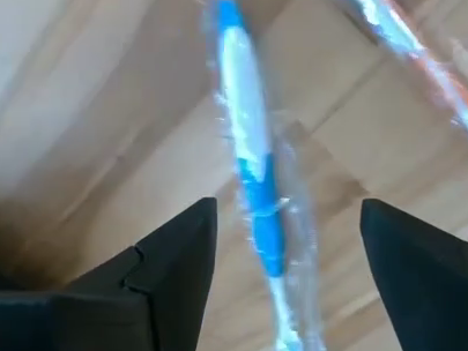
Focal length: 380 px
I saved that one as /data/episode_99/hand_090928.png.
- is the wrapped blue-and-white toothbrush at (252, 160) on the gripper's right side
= no
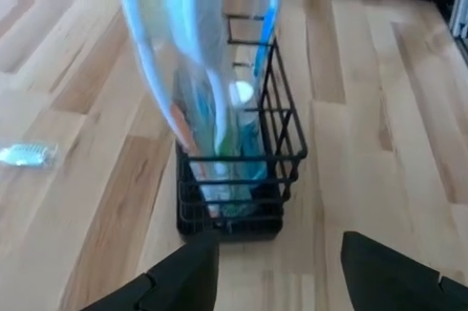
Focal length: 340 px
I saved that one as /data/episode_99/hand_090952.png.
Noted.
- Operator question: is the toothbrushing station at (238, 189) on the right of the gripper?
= no
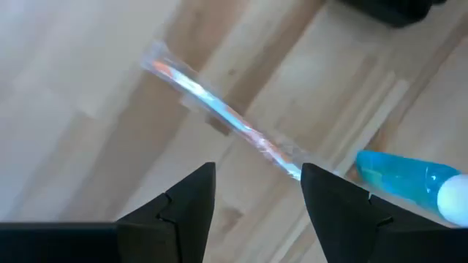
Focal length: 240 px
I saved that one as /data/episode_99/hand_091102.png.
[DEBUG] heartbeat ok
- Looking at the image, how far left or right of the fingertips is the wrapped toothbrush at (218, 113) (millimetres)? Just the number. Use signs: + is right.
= -23
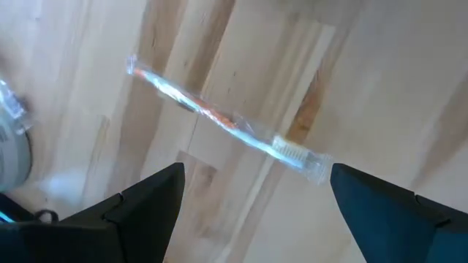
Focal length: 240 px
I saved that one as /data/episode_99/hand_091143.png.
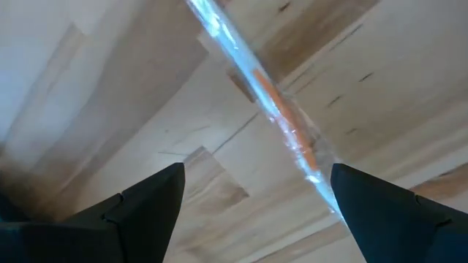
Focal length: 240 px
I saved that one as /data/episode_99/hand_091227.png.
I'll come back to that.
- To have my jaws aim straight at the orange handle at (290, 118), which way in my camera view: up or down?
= up
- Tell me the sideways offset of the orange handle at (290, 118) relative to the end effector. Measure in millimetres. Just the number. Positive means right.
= 18
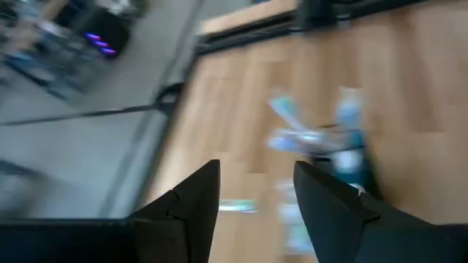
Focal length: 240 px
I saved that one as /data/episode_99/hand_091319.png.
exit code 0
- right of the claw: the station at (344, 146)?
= yes
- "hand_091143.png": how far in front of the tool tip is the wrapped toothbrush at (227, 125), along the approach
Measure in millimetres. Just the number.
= 112
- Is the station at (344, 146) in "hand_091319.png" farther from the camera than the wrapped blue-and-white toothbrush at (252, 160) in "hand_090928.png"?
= yes
